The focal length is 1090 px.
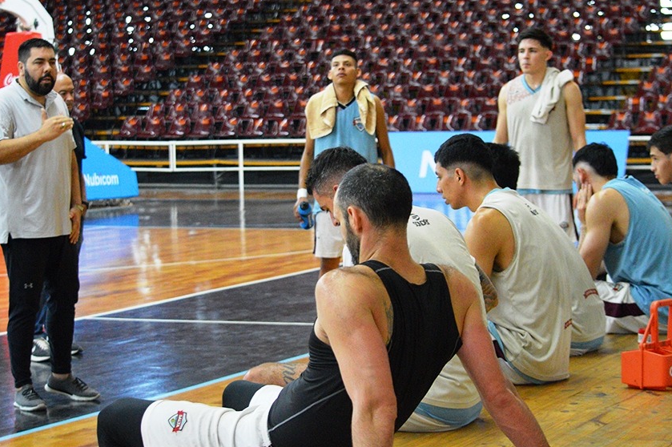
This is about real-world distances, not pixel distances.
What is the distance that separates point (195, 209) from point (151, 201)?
1.93m

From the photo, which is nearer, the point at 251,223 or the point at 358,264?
the point at 358,264

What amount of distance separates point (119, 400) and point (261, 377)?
1.04 meters

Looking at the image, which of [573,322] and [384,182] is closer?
[384,182]

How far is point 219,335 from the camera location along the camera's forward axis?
260 inches

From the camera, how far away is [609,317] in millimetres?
6084

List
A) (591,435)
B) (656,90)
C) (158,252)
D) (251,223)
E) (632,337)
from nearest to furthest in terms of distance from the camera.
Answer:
(591,435) → (632,337) → (158,252) → (251,223) → (656,90)

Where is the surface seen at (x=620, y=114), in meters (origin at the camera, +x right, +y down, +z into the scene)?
(4.59, -1.75, 17.60)

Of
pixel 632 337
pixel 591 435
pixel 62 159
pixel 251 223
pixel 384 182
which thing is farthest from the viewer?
pixel 251 223

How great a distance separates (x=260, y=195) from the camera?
18.2 m

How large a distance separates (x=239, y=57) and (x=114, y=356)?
16918 millimetres

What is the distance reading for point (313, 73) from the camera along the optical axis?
68.8 feet

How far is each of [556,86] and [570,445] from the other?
3344 mm

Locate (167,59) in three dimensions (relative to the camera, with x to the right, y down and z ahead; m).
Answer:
(-3.59, -3.49, 23.30)

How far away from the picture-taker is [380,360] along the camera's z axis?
2500 mm

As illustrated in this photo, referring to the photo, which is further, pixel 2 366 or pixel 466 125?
pixel 466 125

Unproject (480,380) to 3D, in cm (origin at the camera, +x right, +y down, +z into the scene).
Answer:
(37, 40, 282)

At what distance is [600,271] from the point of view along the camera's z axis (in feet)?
20.7

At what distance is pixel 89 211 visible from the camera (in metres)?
15.7

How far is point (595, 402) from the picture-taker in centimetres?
459

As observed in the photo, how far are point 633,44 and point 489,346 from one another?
18568 mm

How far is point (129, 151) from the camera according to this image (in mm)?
21182

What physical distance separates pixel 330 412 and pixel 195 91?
19426mm
